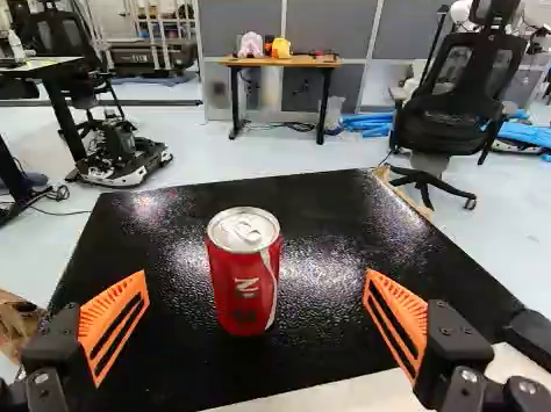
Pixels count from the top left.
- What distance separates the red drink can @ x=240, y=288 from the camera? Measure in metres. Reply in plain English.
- The range from the camera to the red drink can @ x=240, y=288 is 0.199 metres.
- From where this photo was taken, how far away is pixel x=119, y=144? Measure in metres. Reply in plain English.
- In camera coordinates, pixel x=119, y=144 has a depth of 1.942 metres.
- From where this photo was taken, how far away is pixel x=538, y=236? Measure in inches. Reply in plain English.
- Relative to the camera, pixel x=538, y=236 sits at a depth of 67.2 inches.
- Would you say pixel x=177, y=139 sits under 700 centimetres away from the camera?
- Yes
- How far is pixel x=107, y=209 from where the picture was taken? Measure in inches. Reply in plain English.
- Pixel x=107, y=209 appears at a camera distance of 15.1 inches.
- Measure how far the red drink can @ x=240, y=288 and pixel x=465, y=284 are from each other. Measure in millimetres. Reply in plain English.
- The vector from the red drink can @ x=240, y=288 to pixel x=465, y=284 has a length of 249 millimetres.
